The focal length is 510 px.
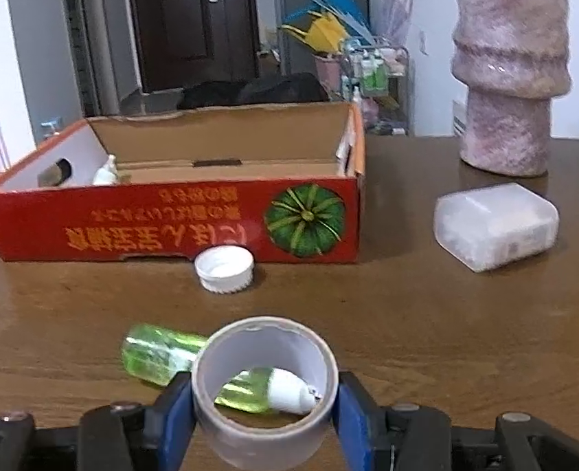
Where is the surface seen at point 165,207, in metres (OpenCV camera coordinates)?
(-0.095, -0.022, 0.386)

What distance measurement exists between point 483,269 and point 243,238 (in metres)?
0.188

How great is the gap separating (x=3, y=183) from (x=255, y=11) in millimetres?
4572

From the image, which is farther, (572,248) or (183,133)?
(183,133)

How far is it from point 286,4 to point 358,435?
3.103 metres

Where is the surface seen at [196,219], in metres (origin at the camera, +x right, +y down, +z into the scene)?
(-0.071, -0.012, 0.388)

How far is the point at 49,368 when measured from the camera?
303mm

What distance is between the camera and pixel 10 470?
0.211 feet

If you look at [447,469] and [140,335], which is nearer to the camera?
[447,469]

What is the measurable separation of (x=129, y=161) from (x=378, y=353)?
44.0 cm

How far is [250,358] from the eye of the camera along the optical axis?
0.150 metres

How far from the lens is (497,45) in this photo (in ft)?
1.545

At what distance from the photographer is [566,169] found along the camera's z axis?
1.833 ft

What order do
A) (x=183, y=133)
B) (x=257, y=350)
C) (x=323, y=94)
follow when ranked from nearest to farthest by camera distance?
(x=257, y=350), (x=183, y=133), (x=323, y=94)

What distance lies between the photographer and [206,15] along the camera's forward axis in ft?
14.781

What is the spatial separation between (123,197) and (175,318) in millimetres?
107

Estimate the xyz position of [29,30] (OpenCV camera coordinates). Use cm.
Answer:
(-154.4, -125.7, 262.0)

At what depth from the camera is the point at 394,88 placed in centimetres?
205.8

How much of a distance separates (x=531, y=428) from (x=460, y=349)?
22.9 centimetres

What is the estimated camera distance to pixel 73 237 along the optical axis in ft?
1.344

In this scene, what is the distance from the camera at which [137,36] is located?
4548mm

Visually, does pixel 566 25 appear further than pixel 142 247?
Yes

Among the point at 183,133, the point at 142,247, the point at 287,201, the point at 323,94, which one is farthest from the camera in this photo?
the point at 323,94
